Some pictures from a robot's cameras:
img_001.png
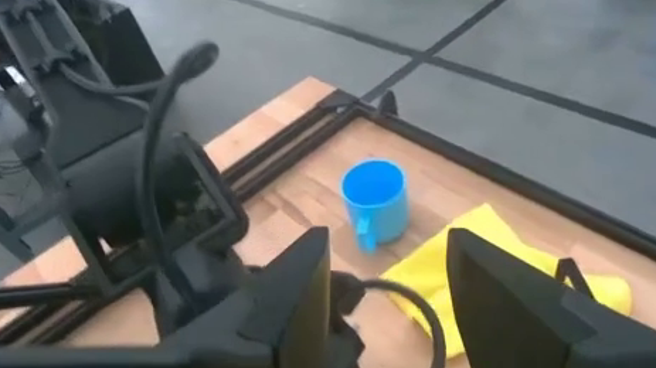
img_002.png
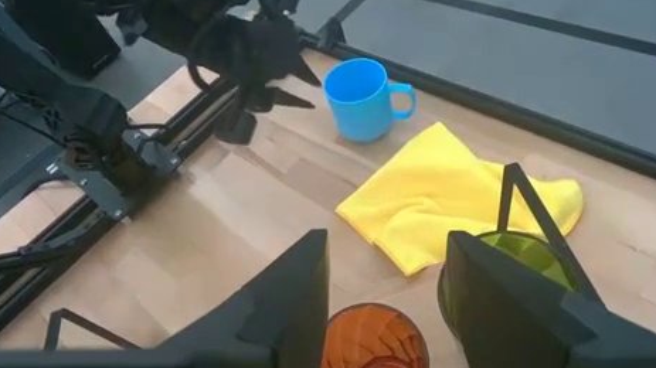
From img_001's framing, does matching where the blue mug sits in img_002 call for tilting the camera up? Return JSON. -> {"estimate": "no"}
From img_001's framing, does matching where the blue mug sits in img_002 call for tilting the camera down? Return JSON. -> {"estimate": "yes"}
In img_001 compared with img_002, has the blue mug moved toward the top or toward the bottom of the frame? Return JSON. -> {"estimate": "toward the bottom"}
